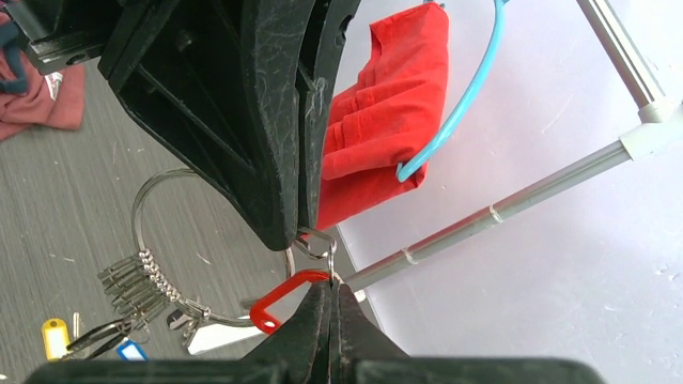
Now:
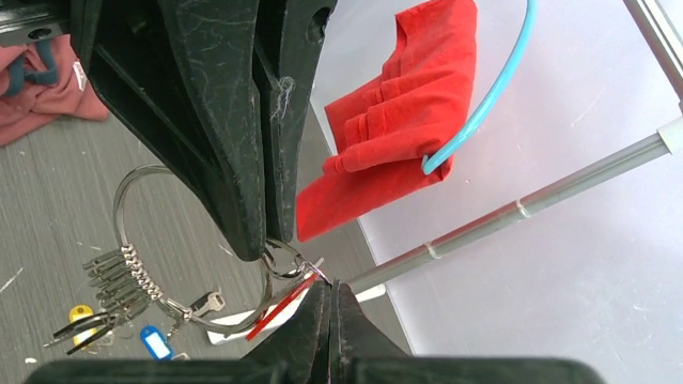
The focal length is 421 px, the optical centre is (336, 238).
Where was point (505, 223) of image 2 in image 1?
[479, 228]
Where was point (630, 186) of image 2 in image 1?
[598, 190]
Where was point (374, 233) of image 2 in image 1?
[353, 239]
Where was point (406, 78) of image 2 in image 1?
[381, 87]
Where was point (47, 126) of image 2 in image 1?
[17, 136]
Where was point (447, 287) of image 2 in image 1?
[426, 291]
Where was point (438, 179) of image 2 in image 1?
[413, 186]
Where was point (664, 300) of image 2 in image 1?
[632, 299]
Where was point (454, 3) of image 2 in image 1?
[427, 14]
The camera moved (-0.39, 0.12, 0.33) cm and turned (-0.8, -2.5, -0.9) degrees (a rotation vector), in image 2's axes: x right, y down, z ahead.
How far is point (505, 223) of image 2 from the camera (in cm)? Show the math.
In image 1: (479, 228)
Lens distortion: small
Corrected for the turn = (479, 228) rotated by (0.8, 2.5, 0.9) degrees = (500, 224)
Shift in x = 500 - 505 = -5 px, too small to triangulate
Depth ≈ 44.0 cm
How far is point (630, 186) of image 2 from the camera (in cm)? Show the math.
In image 1: (598, 190)
Lens distortion: small
Corrected for the turn = (598, 190) rotated by (0.8, 2.5, 0.9) degrees = (625, 187)
Shift in x = 625 - 630 = -5 px, too small to triangulate
Depth ≈ 58.4 cm
